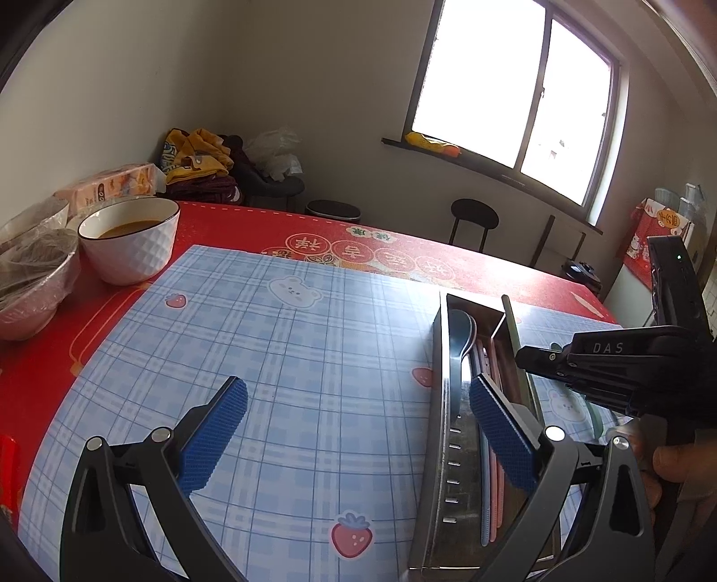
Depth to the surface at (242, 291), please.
29.6 cm
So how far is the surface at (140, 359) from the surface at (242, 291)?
14.2 cm
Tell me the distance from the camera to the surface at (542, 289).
52.0 cm
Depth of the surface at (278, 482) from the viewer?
14.1 cm
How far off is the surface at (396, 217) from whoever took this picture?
127.0 cm
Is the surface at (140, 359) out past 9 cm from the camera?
yes
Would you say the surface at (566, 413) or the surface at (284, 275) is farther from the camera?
the surface at (284, 275)
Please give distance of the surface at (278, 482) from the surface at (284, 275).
25.2 cm
